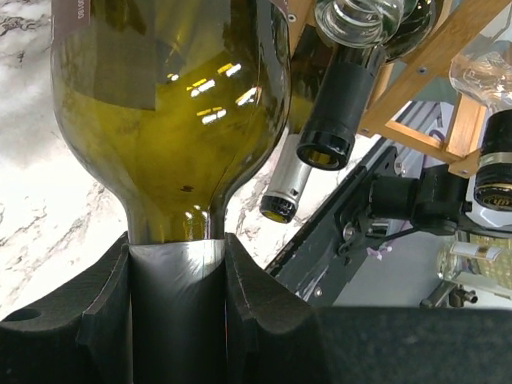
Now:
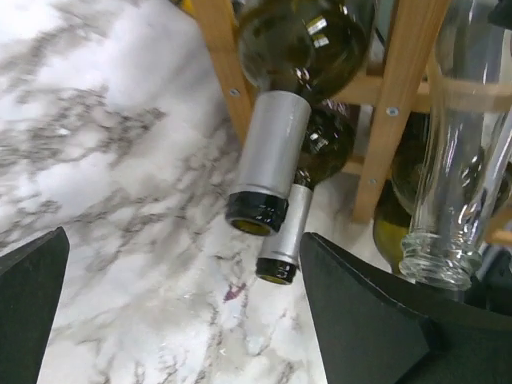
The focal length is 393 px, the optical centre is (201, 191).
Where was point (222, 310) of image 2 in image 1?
hidden
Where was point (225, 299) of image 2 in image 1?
hidden
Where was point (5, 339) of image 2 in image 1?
on the gripper
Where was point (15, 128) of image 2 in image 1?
out of view
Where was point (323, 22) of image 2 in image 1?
out of view
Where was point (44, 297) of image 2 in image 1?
on the gripper
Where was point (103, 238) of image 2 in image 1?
out of view
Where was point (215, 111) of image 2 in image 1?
out of view
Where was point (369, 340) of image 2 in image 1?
on the gripper
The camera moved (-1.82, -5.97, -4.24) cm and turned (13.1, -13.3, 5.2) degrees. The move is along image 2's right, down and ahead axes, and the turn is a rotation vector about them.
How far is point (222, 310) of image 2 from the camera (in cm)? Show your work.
In image 1: hidden, so can't triangulate
Depth by eye ~ 34.4 cm
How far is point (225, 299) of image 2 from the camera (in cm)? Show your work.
In image 1: hidden, so can't triangulate
Depth by eye ~ 34.7 cm
